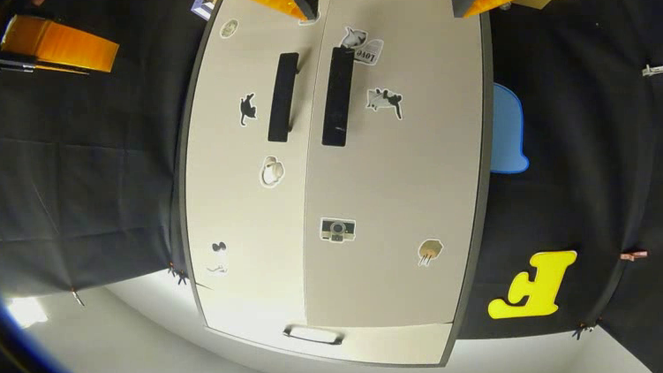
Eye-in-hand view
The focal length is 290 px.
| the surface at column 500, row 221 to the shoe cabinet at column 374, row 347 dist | 23.1 inches. |
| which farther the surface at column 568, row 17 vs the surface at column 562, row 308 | The surface at column 562, row 308. |
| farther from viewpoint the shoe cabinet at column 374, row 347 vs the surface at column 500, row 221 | The surface at column 500, row 221. |
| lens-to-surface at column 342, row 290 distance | 14.5 inches. |
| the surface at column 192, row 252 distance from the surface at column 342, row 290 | 11.8 inches. |
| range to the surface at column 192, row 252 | 18.9 inches. |
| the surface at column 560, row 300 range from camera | 28.2 inches. |
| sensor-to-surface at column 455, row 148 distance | 13.4 inches. |
